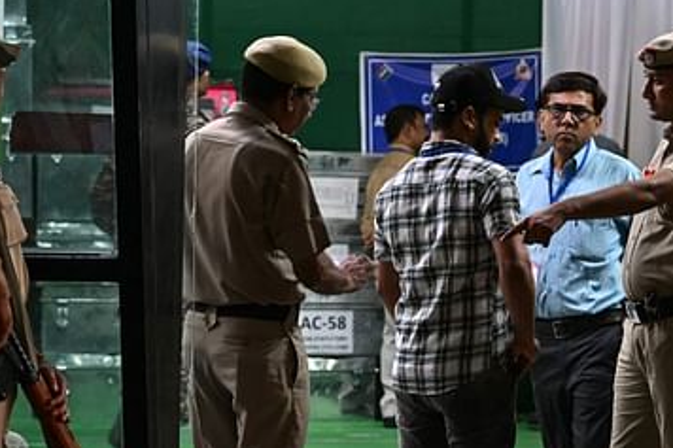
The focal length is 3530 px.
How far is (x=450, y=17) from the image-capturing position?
68.7 ft

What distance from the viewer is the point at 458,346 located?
388 inches

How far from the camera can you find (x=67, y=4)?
9168mm

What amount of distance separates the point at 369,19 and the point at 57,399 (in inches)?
492

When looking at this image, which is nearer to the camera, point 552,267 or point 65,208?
point 65,208

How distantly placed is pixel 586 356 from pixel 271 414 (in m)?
2.12

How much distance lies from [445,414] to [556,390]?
67.5 inches

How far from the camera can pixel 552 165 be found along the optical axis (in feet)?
40.0

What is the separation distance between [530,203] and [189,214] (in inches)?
115

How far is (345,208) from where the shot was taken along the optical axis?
67.0 feet

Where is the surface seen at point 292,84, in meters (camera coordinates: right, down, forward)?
(-0.12, -0.39, 9.79)

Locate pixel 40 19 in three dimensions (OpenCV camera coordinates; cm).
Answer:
(-77, -53, 919)

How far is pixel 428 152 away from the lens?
1002cm

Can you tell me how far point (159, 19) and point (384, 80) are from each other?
11608 millimetres

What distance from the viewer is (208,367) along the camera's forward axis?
980 centimetres

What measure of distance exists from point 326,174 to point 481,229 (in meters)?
10.7

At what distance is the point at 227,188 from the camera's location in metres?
9.64

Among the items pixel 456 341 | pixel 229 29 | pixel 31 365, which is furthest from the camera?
pixel 229 29

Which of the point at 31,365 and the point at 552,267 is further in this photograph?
the point at 552,267

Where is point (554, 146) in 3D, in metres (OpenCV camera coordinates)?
(0.75, -0.27, 12.10)

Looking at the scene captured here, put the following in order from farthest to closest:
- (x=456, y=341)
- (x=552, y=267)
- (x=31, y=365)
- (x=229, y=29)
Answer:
1. (x=229, y=29)
2. (x=552, y=267)
3. (x=456, y=341)
4. (x=31, y=365)

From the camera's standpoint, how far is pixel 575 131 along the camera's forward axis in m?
12.0

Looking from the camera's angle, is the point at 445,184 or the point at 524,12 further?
the point at 524,12
